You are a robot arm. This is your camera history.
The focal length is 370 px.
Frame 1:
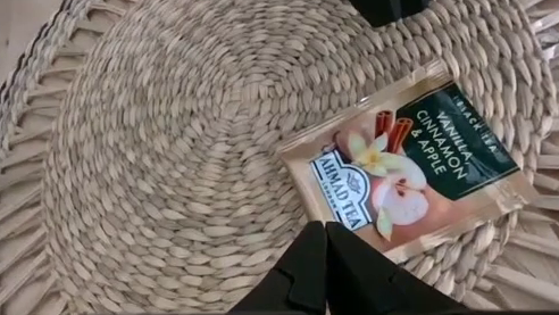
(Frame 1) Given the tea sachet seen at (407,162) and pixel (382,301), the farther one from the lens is the tea sachet seen at (407,162).
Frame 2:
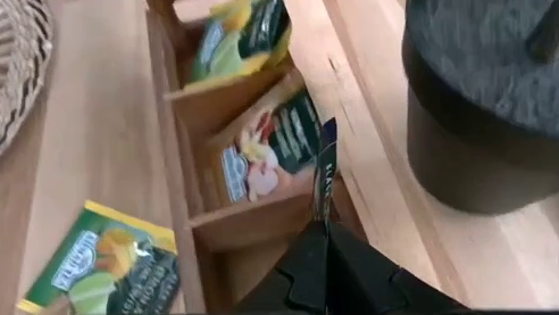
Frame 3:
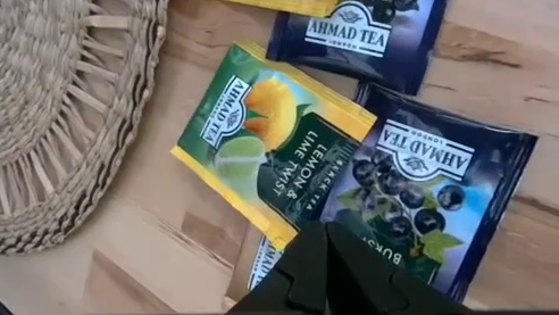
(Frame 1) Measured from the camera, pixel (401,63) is 6.2 inches away.
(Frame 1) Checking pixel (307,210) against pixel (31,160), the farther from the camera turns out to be pixel (31,160).
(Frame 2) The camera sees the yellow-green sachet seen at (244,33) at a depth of 8.4 inches.
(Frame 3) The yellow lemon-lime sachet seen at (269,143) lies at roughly 6.1 inches from the camera.
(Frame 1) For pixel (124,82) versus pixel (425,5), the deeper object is pixel (124,82).
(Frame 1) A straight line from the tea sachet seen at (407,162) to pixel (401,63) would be 1.8 inches long.
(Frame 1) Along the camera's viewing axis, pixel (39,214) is 7.4 inches out.
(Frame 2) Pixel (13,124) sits 10.2 inches from the camera.
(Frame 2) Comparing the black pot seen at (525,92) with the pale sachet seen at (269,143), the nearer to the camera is the black pot.
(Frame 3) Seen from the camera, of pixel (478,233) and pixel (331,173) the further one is pixel (331,173).
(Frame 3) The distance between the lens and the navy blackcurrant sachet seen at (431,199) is 5.0 inches.
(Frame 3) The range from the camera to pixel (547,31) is 4.5 inches.
